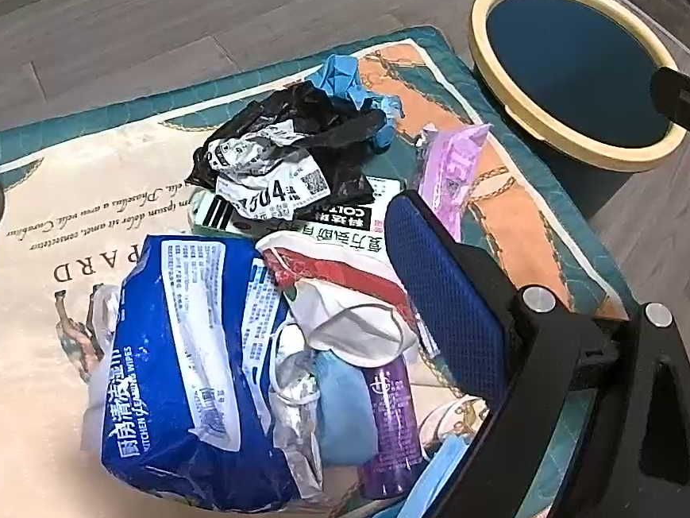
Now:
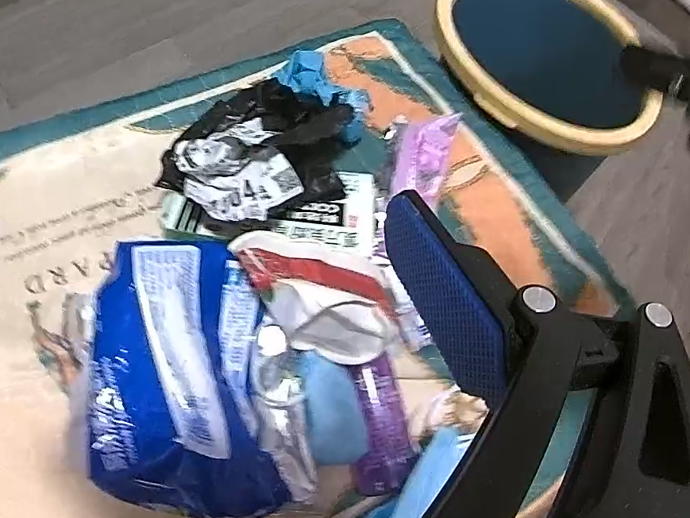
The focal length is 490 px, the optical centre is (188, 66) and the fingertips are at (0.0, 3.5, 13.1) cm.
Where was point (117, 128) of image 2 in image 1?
[151, 124]
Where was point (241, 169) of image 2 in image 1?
[272, 169]
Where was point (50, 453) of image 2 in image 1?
[67, 438]
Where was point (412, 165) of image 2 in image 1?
[440, 173]
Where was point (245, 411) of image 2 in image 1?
[260, 406]
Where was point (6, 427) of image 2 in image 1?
[26, 411]
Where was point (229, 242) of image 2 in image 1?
[256, 241]
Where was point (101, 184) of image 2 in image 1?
[133, 178]
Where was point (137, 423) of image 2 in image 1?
[154, 412]
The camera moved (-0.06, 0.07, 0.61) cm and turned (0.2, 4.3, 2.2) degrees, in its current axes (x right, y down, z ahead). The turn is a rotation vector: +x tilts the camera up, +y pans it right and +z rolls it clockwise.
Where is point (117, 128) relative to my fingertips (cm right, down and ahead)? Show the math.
Same point in image 1: (151, 124)
Lens distortion: small
Without the rotation = (151, 124) rotated by (-0.2, -4.3, -2.2) degrees = (116, 128)
Parallax in x = 116 - 117 = -1 px, too small to triangulate
Depth by eye ≈ 38.3 cm
Right of the camera = (x - centre x) × depth / focal length = (117 - 188) × 38.3 / 490 = -5.5 cm
Down from the camera = (y - centre y) × depth / focal length = (128 - 66) × 38.3 / 490 = 4.8 cm
From the fingertips = (right, down, depth) - fingertips = (-5.5, 4.8, 38.3) - (0.0, 3.5, 13.1) = (-5.5, 1.3, 25.2) cm
Would closing now pinch that exact spot? no
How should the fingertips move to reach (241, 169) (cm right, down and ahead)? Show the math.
Same point in image 1: (272, 169)
Lens distortion: small
Without the rotation = (272, 169) rotated by (-0.2, -4.3, -2.2) degrees = (238, 167)
Parallax in x = 238 - 241 = -3 px, too small to triangulate
Depth by eye ≈ 28.0 cm
Right of the camera = (x - centre x) × depth / focal length = (241 - 188) × 28.0 / 490 = 3.0 cm
Down from the camera = (y - centre y) × depth / focal length = (169 - 66) × 28.0 / 490 = 5.9 cm
From the fingertips = (right, down, depth) - fingertips = (3.0, 5.9, 28.0) - (0.0, 3.5, 13.1) = (3.0, 2.4, 14.9) cm
Would closing now pinch that exact spot? no
